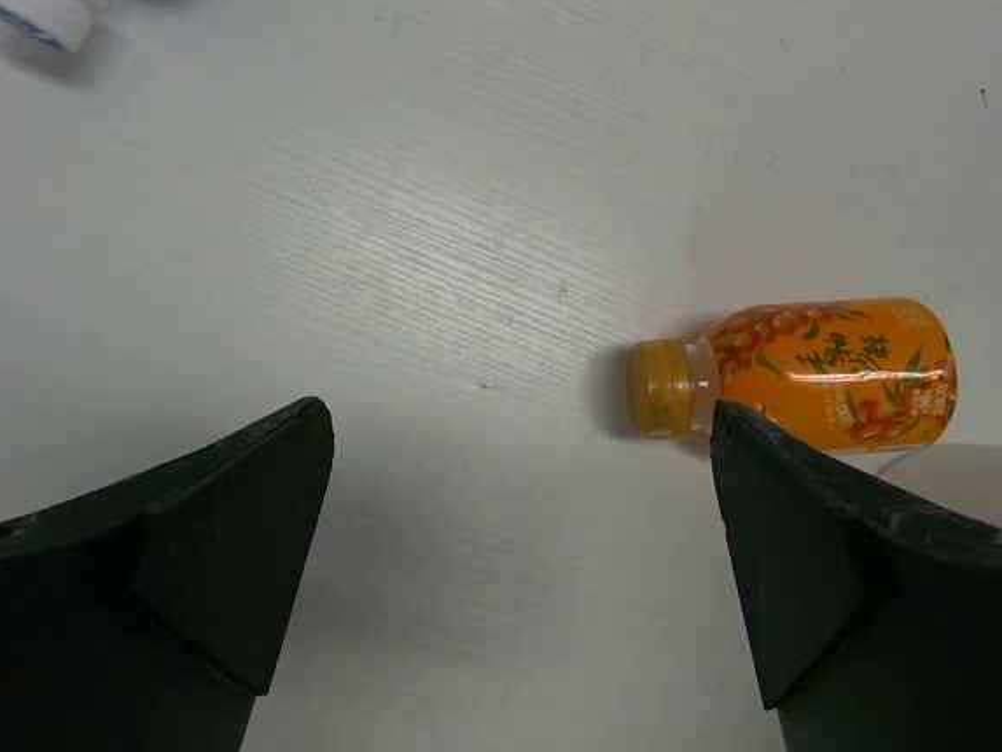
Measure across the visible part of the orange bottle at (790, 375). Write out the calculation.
Real span ≈ 12.2 cm
Endpoints: (630, 375), (955, 375)
Span in pixels = 955 - 630 = 325 px
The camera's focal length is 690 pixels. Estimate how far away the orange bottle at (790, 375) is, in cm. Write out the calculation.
Depth = focal length * real span / span in pixels = 690 * 12.2 / 325 = 25.9 cm
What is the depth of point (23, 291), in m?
0.234
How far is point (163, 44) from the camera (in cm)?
25.0
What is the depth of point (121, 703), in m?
0.078
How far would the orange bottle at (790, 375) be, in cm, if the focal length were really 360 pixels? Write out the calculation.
Depth = focal length * real span / span in pixels = 360 * 12.2 / 325 = 13.5 cm
